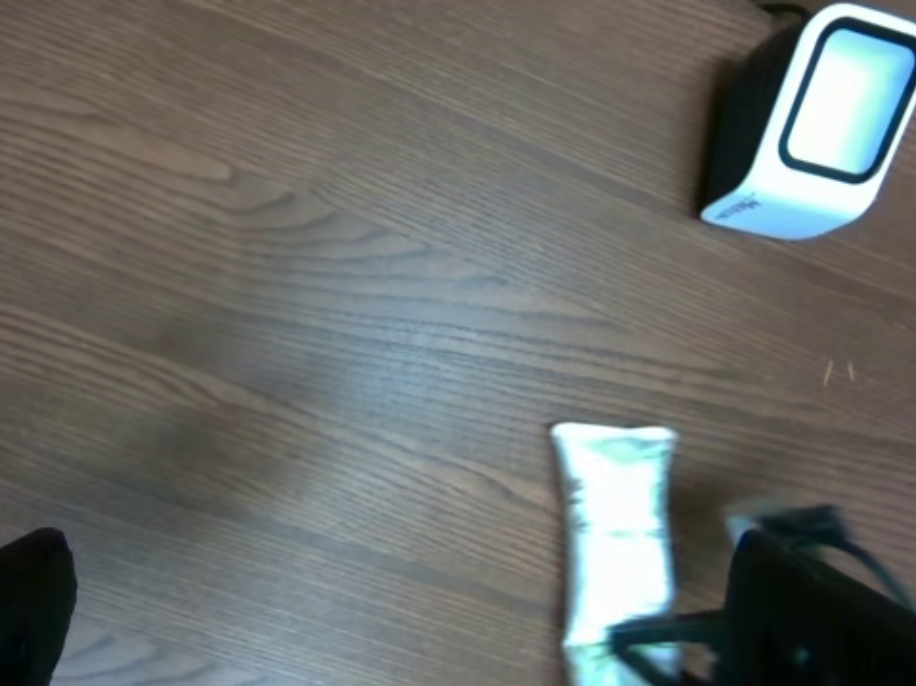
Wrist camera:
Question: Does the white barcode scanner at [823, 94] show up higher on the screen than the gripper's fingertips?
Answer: yes

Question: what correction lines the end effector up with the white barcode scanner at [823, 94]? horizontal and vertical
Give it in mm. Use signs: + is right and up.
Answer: [254, 46]

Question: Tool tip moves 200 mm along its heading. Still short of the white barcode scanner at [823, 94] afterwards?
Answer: yes

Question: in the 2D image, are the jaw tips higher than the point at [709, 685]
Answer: yes

